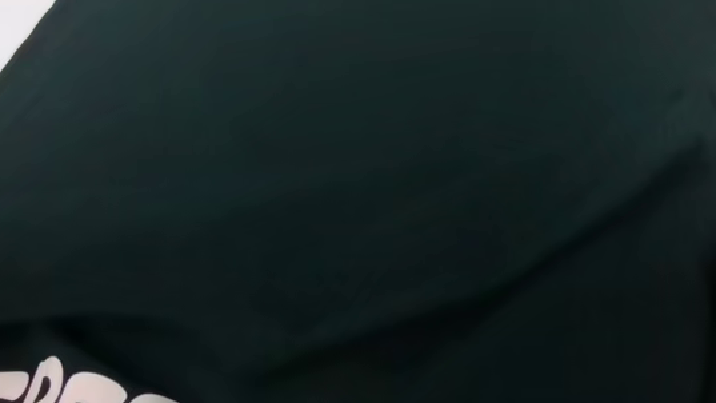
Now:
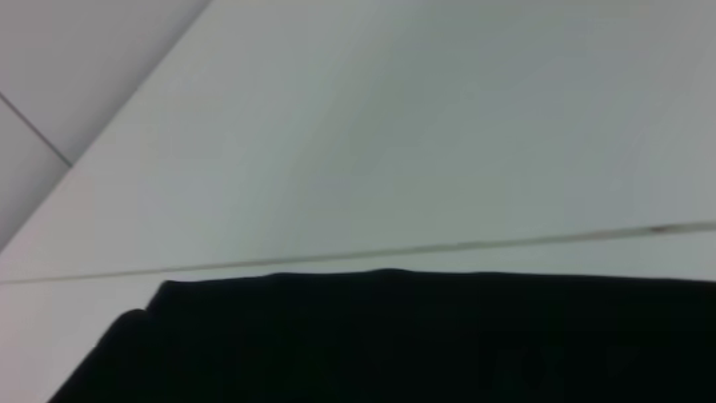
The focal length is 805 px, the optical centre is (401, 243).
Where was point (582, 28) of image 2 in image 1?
out of view
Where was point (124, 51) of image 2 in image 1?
out of view
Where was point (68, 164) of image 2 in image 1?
out of view
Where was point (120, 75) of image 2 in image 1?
out of view
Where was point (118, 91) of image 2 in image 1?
out of view
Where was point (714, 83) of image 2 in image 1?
out of view
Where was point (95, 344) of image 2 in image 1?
out of view
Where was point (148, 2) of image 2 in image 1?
out of view
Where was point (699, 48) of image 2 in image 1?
out of view
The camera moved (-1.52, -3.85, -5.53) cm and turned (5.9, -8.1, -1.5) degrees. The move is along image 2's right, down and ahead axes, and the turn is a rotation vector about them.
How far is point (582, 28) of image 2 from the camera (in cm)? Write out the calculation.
Same point in image 1: out of view, so can't triangulate
Depth ≈ 56.6 cm
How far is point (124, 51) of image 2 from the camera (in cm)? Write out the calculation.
Same point in image 1: out of view, so can't triangulate
Depth ≈ 102.6 cm
